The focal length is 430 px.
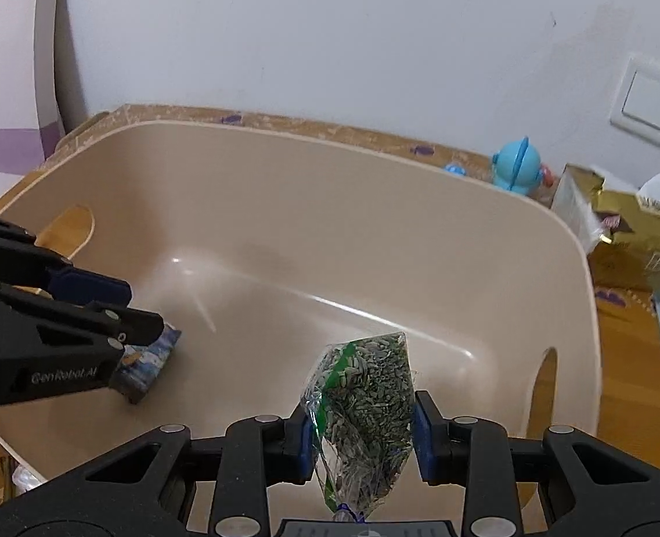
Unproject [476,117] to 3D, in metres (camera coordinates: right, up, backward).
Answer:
(0.165, 0.177, -0.459)

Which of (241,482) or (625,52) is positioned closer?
(241,482)

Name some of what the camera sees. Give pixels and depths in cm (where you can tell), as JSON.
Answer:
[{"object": "blue toy", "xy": [518, 167], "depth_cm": 36.9}, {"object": "box", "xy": [149, 367], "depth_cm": 24.4}, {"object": "wooden tabletop", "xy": [628, 358], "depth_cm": 27.2}, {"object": "clear seed packet", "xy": [364, 405]}]

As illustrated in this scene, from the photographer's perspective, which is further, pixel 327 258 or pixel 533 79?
pixel 533 79

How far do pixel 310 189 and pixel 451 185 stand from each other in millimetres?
85

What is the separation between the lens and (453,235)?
23.5 cm

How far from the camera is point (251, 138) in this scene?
0.254 metres

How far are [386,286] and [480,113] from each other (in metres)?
0.292

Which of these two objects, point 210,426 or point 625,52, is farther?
point 625,52

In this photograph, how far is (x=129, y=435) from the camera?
0.753ft

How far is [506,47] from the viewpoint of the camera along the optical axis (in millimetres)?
394

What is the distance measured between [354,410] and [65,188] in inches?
9.28

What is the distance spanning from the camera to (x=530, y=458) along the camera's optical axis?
0.264ft

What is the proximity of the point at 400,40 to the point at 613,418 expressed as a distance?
422 mm

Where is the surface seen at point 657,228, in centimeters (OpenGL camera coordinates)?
(27.3, 4.0, -28.8)

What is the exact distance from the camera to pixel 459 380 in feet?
0.851

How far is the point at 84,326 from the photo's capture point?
0.498 feet

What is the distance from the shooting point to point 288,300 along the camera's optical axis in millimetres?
307
